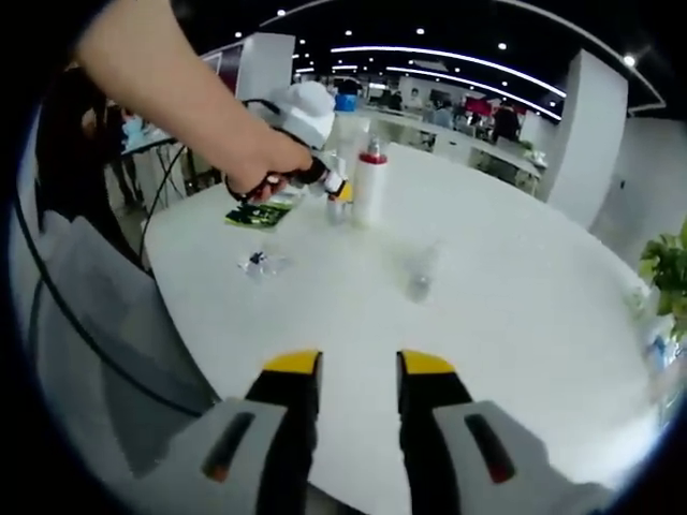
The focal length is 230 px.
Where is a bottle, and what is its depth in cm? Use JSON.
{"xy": [370, 168], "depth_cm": 32.9}
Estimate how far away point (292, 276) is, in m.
0.286
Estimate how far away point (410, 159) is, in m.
0.838
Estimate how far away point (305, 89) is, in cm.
19.2
